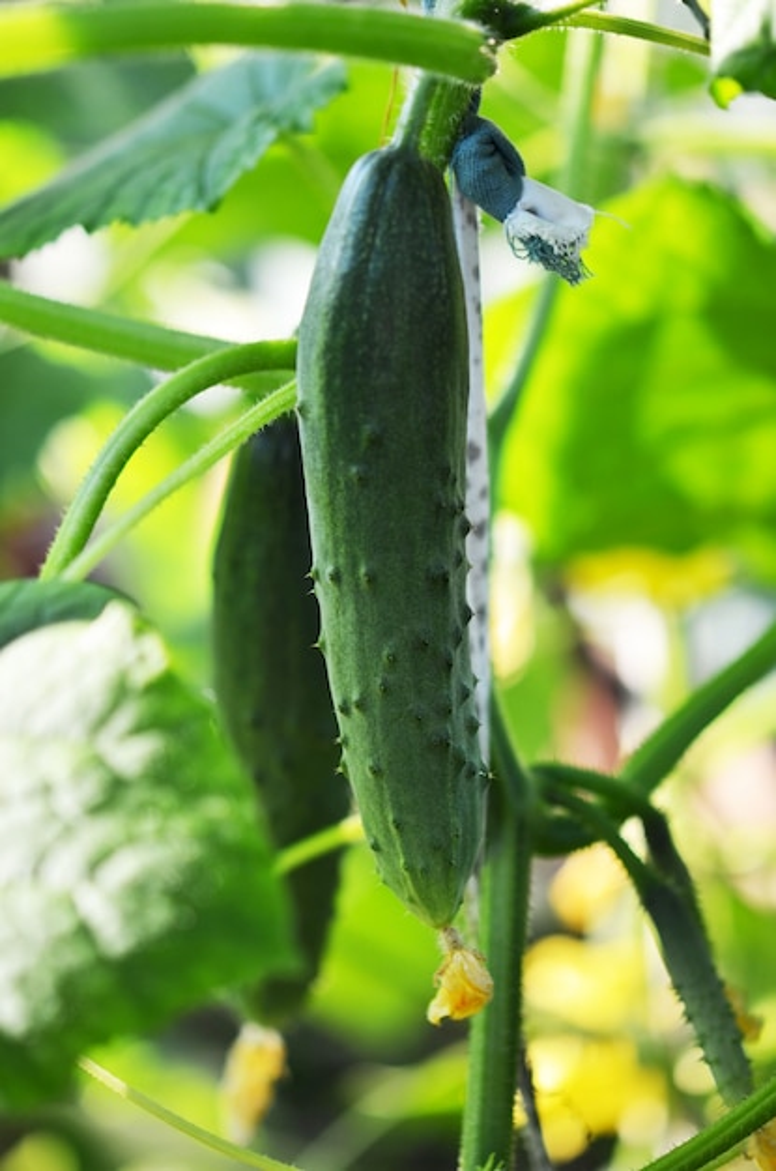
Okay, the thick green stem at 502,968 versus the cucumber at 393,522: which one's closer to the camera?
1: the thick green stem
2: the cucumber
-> 2: the cucumber
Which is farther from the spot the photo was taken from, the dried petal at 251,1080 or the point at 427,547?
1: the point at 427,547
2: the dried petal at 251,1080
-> 2: the dried petal at 251,1080
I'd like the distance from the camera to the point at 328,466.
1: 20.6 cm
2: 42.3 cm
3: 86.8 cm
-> 2: 42.3 cm
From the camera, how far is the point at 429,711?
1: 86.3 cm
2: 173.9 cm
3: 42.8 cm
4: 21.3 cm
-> 3: 42.8 cm
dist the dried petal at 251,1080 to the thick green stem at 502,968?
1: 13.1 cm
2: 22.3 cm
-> 1: 13.1 cm
